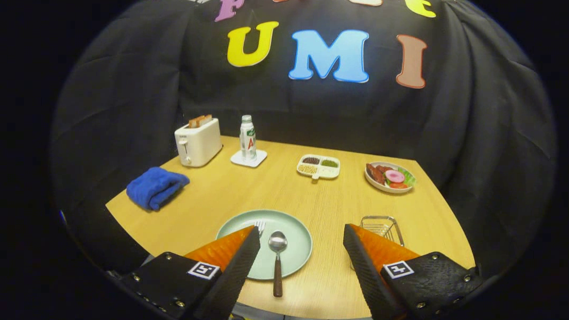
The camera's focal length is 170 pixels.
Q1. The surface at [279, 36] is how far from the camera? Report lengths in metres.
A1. Close to 0.486 metres.

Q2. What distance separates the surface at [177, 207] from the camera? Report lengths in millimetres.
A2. It's 334 millimetres away.

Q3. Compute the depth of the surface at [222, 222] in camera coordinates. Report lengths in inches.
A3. 12.1 inches from the camera.

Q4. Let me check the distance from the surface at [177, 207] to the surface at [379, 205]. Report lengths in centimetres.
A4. Close to 46.3 centimetres.

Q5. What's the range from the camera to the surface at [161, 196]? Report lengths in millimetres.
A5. Roughly 311 millimetres from the viewpoint.

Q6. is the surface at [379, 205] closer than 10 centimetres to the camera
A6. No.

